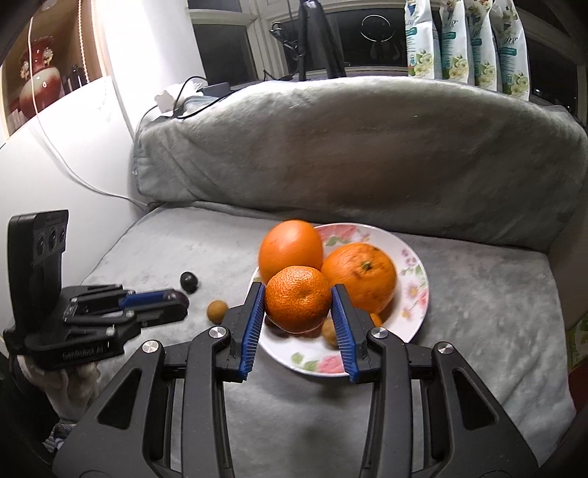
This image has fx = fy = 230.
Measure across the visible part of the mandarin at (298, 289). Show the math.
Real size ≈ 3.6 cm
Endpoints: (298, 265), (298, 333)
Apparent size = 333 − 265 = 68 px
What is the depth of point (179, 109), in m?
0.340
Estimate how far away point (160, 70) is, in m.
0.430
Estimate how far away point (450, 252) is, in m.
0.239
